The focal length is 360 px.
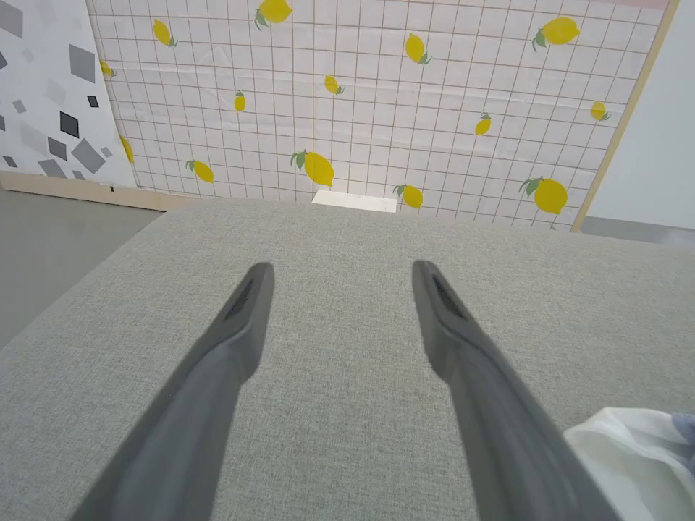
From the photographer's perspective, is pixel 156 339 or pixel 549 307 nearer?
pixel 156 339

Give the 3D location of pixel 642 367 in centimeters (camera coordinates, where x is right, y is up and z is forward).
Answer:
(21.4, -7.8, 26.2)

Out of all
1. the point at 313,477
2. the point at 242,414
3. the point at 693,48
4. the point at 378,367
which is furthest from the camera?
the point at 693,48

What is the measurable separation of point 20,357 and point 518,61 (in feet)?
3.048

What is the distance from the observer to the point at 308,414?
21.9cm

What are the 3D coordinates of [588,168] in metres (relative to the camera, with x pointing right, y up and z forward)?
(0.571, 0.221, 0.847)

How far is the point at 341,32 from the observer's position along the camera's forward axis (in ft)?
2.447

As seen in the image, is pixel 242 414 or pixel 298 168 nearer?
pixel 242 414

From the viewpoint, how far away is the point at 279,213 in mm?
438

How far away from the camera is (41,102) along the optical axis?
3.029ft

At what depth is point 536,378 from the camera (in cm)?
25.1

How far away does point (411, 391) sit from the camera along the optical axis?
0.778ft

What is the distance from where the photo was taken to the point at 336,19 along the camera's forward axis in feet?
2.402

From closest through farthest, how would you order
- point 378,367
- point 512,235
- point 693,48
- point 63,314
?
point 378,367 → point 63,314 → point 512,235 → point 693,48

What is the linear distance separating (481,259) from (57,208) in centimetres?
135.6

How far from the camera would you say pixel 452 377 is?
0.085 m

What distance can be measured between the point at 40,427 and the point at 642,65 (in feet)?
3.521

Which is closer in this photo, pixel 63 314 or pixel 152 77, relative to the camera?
pixel 63 314

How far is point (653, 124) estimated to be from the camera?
0.936 m

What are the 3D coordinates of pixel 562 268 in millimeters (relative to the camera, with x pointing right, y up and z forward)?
(216, -7, 363)

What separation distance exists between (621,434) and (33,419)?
35.6cm

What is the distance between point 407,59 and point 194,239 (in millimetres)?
641

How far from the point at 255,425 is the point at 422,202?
32.77 inches
